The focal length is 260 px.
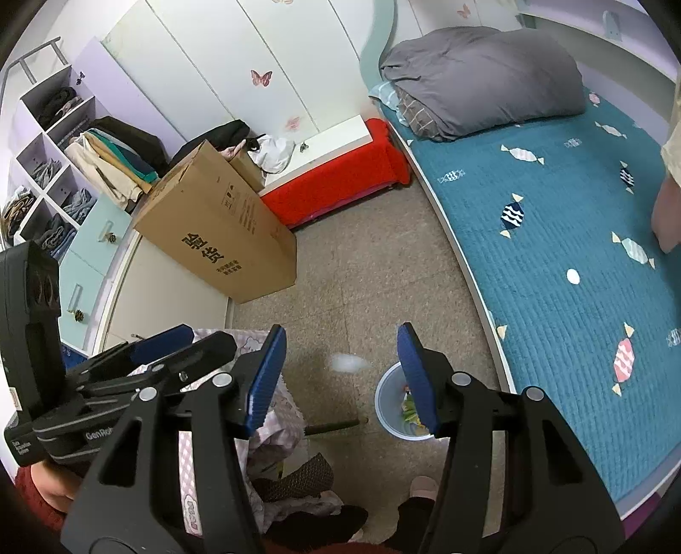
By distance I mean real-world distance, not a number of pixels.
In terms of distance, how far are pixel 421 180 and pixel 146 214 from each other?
116.6 cm

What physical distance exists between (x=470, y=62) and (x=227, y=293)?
1663mm

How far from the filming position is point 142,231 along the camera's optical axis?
0.96 meters

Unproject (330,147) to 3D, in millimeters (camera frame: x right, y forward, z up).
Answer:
(-65, 1280, 599)

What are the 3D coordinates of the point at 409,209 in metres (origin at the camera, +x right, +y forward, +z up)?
(0.355, 1.353, 0.281)

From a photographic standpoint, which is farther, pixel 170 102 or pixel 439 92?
pixel 170 102

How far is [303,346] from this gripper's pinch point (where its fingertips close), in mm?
1135

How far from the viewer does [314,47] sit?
3.389ft

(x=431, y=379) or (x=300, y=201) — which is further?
(x=300, y=201)

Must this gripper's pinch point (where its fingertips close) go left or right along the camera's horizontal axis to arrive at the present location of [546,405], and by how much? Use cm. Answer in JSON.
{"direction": "right", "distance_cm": 6.3}

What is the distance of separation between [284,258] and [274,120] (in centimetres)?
82.8

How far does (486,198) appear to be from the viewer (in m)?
0.68

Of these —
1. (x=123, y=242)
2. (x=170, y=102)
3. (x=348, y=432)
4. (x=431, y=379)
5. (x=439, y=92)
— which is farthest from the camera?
(x=170, y=102)

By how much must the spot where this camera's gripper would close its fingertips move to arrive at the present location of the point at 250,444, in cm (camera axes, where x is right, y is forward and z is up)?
(-15.6, 21.6, -26.9)

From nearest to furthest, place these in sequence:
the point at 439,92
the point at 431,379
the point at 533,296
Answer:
1. the point at 431,379
2. the point at 533,296
3. the point at 439,92

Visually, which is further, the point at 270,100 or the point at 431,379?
the point at 270,100

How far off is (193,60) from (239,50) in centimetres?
27.7

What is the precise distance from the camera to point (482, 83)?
668 mm

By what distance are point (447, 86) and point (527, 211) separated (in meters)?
0.52

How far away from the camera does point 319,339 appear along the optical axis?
117.7cm

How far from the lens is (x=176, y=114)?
1.17m

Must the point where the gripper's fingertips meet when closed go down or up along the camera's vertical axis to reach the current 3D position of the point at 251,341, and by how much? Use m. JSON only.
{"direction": "down", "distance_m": 0.176}

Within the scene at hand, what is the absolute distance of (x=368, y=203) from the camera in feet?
4.95

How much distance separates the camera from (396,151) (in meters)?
1.24

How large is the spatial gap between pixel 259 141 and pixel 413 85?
900 millimetres

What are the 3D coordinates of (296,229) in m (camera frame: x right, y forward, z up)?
(-0.299, 1.665, 0.213)

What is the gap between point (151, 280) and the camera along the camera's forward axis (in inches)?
39.66
